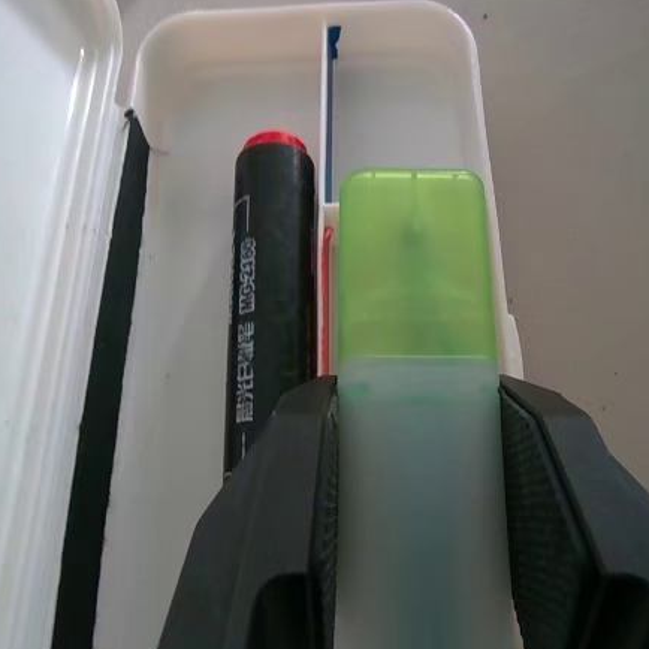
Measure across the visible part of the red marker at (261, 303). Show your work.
Real size ~ 1.6 cm
Endpoints: (232, 302), (316, 305)
Size in the image = sqrt((316 - 232)**2 + (305 - 302)**2) = 84 px
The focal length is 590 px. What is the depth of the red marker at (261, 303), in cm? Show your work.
Depth = focal length * real size / size in the image = 590 * 1.6 / 84 = 11.2 cm
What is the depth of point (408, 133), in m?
0.14
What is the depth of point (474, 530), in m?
0.08
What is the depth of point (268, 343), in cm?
11.2
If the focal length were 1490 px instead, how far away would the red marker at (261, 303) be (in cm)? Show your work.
Depth = focal length * real size / size in the image = 1490 * 1.6 / 84 = 28.4 cm
